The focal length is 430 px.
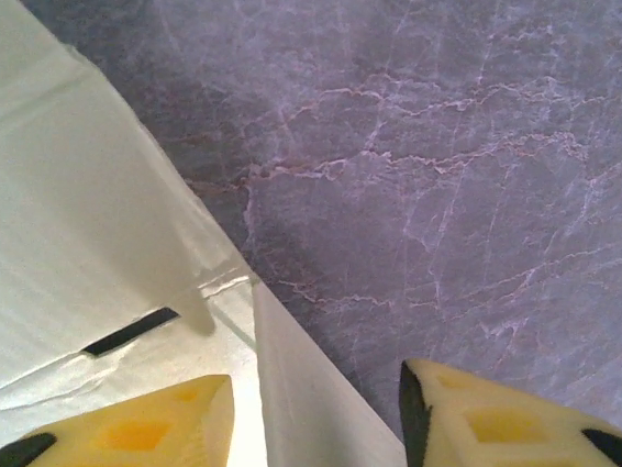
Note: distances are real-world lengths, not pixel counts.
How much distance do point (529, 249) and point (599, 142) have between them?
0.049 metres

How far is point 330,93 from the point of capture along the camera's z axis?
0.341 ft

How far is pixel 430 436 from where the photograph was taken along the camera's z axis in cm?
7.5

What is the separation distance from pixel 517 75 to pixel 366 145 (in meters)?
0.054

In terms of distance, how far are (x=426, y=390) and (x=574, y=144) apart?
12.5cm

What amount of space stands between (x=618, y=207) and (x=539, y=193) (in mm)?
61

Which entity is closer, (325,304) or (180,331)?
(180,331)

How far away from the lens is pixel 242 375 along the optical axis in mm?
137

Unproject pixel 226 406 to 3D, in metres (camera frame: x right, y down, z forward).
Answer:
(-0.018, 0.037, 0.094)

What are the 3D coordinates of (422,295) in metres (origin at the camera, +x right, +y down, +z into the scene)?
(0.041, 0.023, 0.161)

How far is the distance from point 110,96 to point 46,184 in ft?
0.070

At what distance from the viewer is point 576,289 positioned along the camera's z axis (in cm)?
21.6

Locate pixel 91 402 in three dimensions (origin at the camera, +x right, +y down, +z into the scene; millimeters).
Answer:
(-59, 46, 117)

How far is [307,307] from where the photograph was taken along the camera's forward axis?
0.137m

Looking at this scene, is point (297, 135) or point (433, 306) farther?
point (433, 306)

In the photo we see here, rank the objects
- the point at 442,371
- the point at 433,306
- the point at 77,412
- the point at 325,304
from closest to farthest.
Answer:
the point at 442,371 → the point at 77,412 → the point at 325,304 → the point at 433,306

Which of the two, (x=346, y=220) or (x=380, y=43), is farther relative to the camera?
(x=346, y=220)

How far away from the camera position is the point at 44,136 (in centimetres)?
8.0

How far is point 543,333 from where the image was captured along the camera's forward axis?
22.3 centimetres

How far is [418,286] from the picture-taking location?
0.157 m

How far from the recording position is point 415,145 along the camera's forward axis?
124mm

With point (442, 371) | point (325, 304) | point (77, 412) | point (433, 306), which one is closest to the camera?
point (442, 371)
